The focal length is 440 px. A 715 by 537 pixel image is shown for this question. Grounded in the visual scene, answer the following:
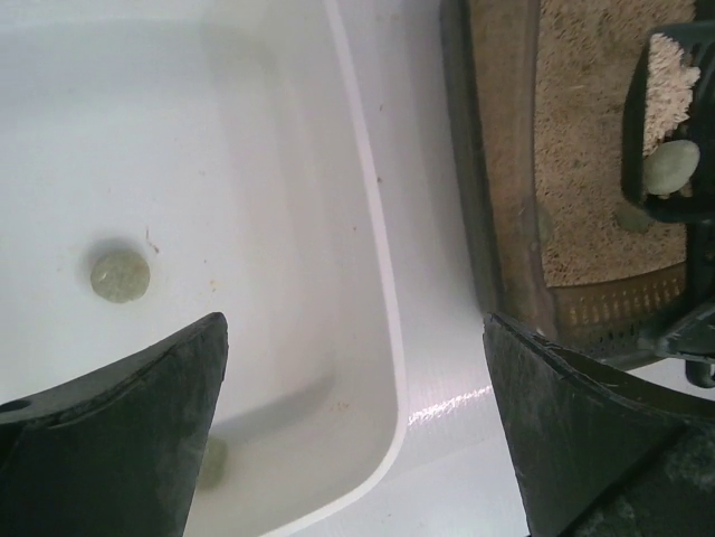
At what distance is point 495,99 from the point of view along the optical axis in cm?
28.4

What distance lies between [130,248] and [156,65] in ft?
0.411

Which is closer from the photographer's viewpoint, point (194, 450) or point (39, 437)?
point (39, 437)

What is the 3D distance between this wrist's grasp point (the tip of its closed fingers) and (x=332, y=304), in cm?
18.7

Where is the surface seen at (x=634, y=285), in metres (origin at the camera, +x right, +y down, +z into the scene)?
(0.213, 0.013, 0.336)

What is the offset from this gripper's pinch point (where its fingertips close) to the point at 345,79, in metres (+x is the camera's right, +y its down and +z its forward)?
(-0.006, -0.127, 0.100)

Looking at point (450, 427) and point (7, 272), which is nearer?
point (7, 272)

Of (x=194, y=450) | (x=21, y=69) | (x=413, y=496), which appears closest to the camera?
(x=194, y=450)

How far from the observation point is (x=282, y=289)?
0.325 meters

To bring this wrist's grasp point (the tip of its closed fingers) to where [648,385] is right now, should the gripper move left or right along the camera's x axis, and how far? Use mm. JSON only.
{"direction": "right", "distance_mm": 59}

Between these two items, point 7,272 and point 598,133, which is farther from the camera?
point 598,133

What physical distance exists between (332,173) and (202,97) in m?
0.104

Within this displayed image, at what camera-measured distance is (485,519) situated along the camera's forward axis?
0.393m

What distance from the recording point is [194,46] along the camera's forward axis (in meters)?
0.296

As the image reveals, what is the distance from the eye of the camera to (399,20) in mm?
336

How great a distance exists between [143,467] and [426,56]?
0.344 m

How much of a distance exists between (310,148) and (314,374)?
0.171 meters

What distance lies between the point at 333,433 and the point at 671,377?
0.356m

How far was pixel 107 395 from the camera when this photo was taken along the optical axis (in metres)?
0.081

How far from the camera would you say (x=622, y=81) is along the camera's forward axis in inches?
14.82

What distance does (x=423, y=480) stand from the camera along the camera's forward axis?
14.64 inches

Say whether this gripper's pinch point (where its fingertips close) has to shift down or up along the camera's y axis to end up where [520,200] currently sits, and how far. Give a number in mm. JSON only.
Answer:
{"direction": "up", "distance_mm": 64}

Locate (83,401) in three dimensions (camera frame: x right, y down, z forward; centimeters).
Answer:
(-5.0, 2.4, 7.7)

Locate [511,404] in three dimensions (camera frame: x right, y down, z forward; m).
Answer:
(0.043, 0.038, 0.123)

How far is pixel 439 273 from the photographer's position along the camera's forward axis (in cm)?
36.1

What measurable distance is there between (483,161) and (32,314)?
31.8cm

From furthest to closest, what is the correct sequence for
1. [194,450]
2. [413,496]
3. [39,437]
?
[413,496]
[194,450]
[39,437]
